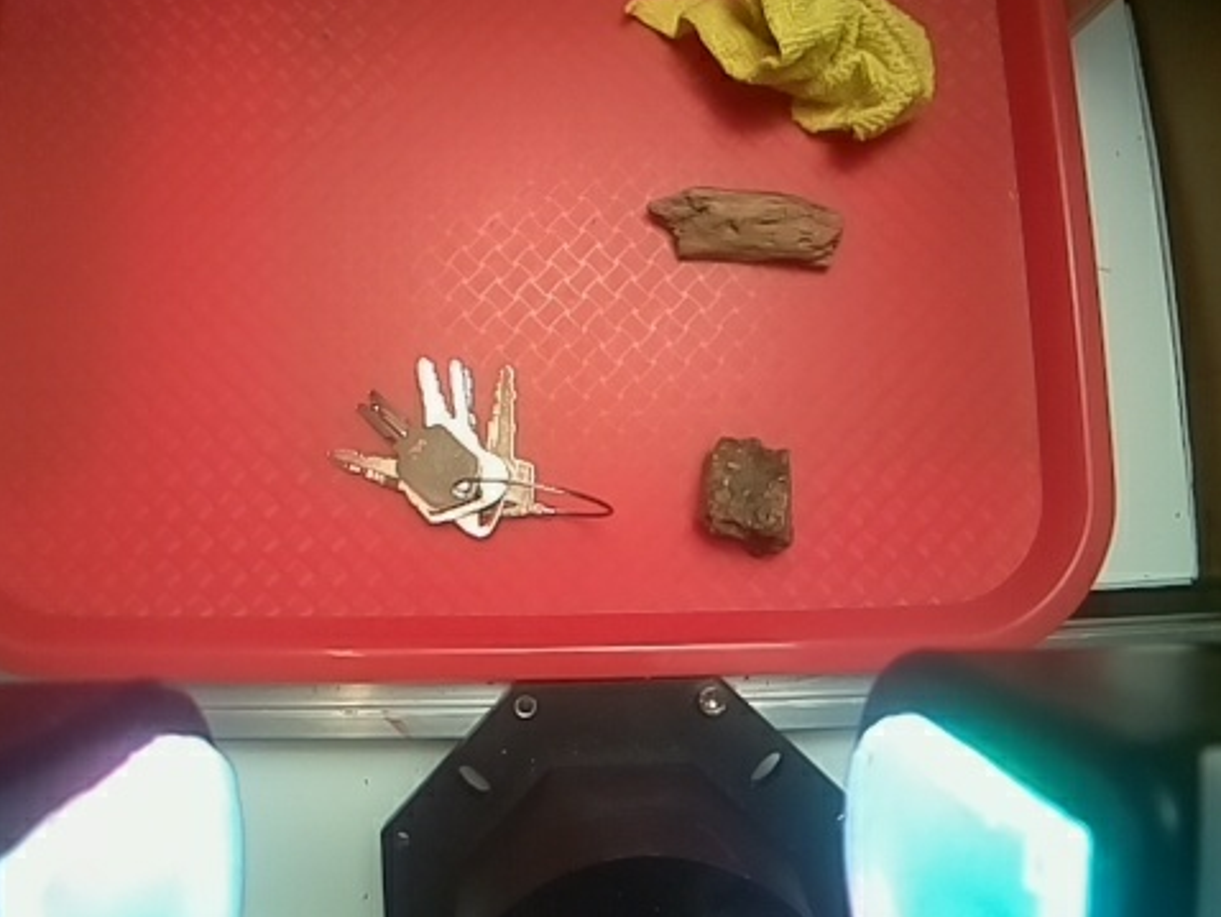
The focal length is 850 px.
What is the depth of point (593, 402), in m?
0.295
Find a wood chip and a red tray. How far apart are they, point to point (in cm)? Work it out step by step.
Wood chip: pixel (744, 226), depth ≈ 29.5 cm
Red tray: pixel (146, 614), depth ≈ 28.9 cm
Offset across the image ≈ 24.9 cm
Depth offset = 29.5 − 28.9 = 0.6 cm
Distance = √(offset across the image² + depth offset²) = √(24.9² + 0.6²) = 24.9 cm
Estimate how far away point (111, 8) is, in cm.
31.5
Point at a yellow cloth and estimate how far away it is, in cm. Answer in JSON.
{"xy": [816, 29], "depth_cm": 26.6}
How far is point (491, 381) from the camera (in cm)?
29.7
